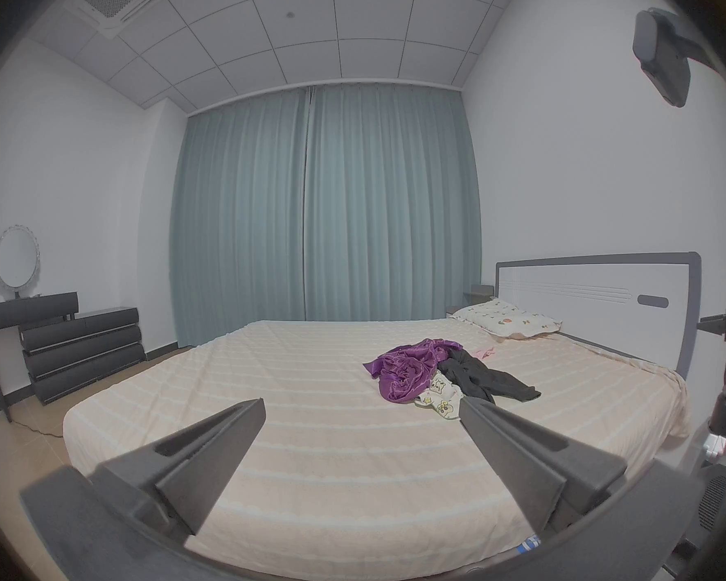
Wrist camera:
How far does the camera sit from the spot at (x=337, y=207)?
Approx. 1.88 m.

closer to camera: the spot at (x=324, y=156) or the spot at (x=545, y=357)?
The spot at (x=545, y=357).

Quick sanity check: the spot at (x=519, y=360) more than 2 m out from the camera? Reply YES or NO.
NO.

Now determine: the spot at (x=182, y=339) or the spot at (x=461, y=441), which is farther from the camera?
The spot at (x=182, y=339).

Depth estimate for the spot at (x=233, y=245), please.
Approx. 1.90 m.

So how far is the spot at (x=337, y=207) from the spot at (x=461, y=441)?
Approx. 1.92 m.

